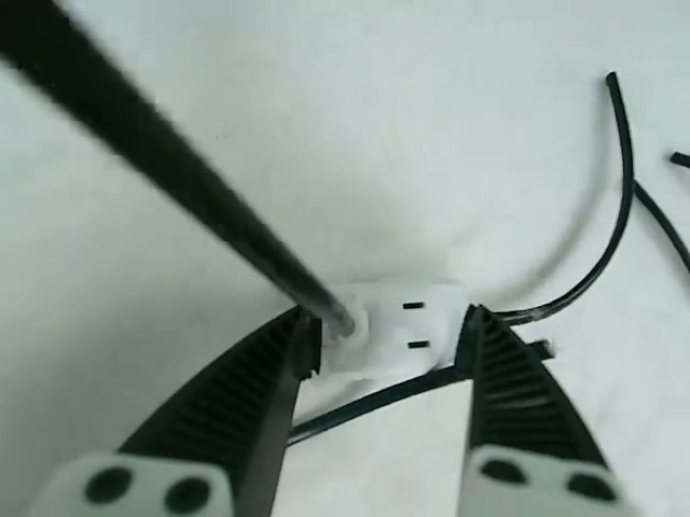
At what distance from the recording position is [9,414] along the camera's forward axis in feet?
0.488

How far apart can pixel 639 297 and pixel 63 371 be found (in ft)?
0.655

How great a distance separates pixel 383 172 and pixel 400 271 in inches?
1.45

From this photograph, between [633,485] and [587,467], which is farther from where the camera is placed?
[633,485]

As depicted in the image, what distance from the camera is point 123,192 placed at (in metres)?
0.164

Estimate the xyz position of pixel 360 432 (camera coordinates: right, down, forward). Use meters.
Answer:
(0.002, 0.057, 0.161)

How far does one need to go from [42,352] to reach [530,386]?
0.144m

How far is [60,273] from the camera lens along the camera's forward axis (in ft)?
0.516

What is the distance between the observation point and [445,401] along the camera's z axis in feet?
0.544

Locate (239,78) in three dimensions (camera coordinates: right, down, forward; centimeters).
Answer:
(-4.2, -6.5, 17.5)

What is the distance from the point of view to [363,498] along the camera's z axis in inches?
6.22

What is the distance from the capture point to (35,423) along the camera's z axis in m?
0.149

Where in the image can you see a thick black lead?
(162, 162)

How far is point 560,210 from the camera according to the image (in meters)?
0.182

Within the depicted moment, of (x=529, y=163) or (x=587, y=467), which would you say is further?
(x=529, y=163)

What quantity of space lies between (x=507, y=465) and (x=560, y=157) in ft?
0.461

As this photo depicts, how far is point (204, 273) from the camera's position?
0.534 ft
